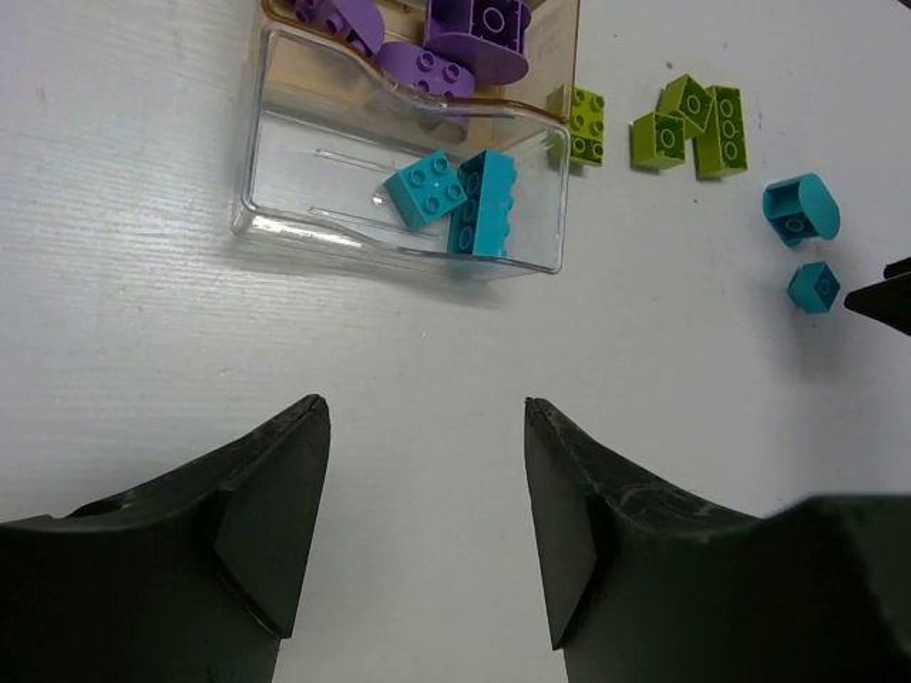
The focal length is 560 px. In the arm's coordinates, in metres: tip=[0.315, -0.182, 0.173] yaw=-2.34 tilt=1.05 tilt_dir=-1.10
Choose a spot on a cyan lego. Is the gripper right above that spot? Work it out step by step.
Cyan lego: at (424, 191)
Where the gripper would land: (284, 398)
Gap right in the picture ≈ 0.065 m
Gap up in the picture ≈ 0.112 m
Picture right, in the arm's axes = (cos(yaw), sin(yaw)) = (cos(-2.34), sin(-2.34)) = (-0.696, -0.718)
Picture up, in the arm's axes = (-sin(yaw), cos(yaw)) = (0.718, -0.696)
Move = gap right * picture right + gap up * picture up = 0.065 * (-0.696, -0.718) + 0.112 * (0.718, -0.696) = (0.035, -0.125) m
Target = tip + move = (0.315, -0.182) + (0.035, -0.125) = (0.350, -0.307) m
Length of the move = sqrt(0.035^2 + (-0.125)^2) = 0.130 m
Lined up (within 0.02 m)? 0.130 >= 0.02, so no
